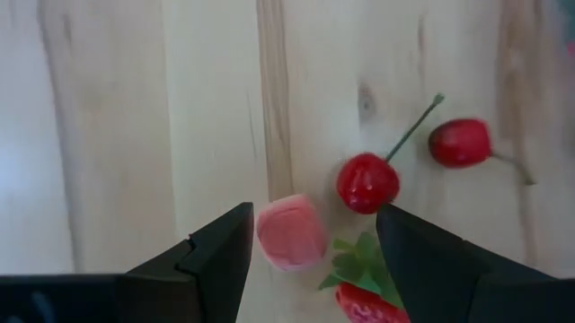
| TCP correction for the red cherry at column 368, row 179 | 2cm to the right and 1cm up |
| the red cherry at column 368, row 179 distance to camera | 12cm |
